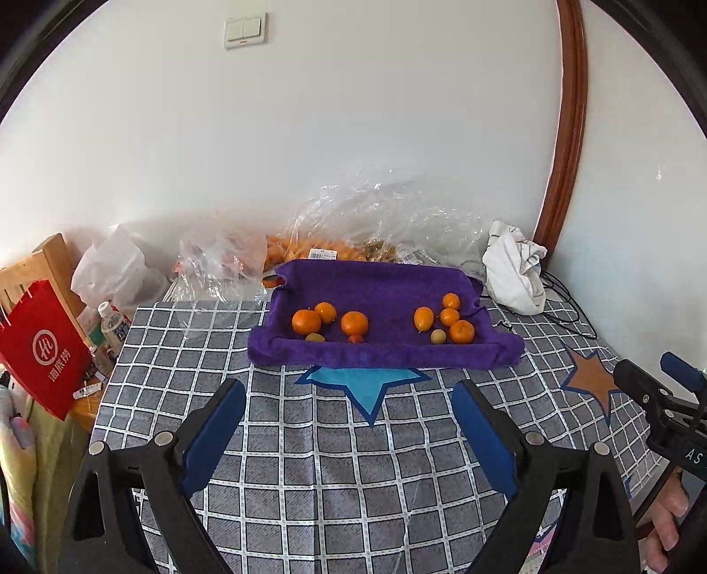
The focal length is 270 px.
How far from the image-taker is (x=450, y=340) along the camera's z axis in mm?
399

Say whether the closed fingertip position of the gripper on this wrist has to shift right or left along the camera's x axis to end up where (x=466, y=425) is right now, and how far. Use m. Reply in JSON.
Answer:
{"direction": "right", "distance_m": 0.048}

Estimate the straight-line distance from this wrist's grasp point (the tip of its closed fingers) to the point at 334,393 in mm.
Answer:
214

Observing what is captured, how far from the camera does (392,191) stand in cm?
55.1

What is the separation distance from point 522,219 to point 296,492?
0.807 metres

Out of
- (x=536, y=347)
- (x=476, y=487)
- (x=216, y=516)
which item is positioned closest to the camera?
(x=216, y=516)

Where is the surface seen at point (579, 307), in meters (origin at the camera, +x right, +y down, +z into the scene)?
(0.624, 0.002, 0.539)

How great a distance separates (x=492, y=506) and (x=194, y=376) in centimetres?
41.0

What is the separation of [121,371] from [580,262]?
1030 mm

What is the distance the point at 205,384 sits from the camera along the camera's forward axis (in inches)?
12.52

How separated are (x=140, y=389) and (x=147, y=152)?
52.1cm

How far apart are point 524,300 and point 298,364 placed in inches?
16.31

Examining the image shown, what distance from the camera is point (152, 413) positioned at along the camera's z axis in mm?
264

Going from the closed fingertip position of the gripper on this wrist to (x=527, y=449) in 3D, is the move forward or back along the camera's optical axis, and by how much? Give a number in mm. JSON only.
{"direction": "back", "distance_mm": 68}

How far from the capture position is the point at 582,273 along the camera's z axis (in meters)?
0.525

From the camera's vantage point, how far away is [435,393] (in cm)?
33.2

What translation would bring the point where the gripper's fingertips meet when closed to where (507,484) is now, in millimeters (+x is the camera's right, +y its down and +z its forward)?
(48, 19, -72)

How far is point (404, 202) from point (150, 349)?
0.569 metres

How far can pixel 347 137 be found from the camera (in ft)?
1.588

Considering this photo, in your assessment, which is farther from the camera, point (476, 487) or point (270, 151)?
point (270, 151)

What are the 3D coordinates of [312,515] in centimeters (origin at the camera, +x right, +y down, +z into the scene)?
(-3.6, 20.5, 20.6)

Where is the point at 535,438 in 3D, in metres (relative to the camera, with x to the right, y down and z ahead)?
(0.061, 0.043, 0.066)

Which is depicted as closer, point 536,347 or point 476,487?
point 476,487

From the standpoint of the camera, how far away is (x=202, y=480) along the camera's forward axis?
64 mm

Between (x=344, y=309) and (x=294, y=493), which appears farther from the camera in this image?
(x=344, y=309)

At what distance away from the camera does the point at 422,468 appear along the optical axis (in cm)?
25.0

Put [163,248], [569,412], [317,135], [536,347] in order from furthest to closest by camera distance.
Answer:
1. [163,248]
2. [317,135]
3. [536,347]
4. [569,412]
